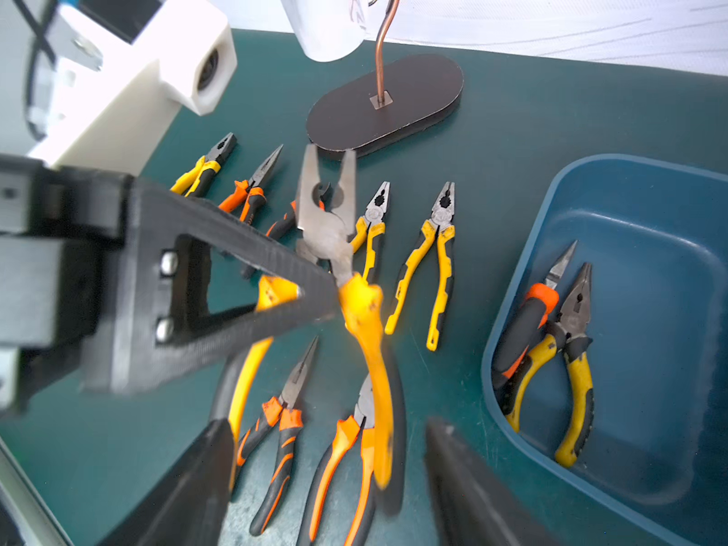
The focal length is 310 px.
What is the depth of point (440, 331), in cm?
29.5
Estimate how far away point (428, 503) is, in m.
0.248
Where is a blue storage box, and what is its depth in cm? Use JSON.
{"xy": [655, 219], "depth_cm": 28.6}
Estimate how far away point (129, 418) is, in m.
0.342
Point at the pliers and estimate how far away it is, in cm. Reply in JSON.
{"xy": [437, 228], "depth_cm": 33.4}
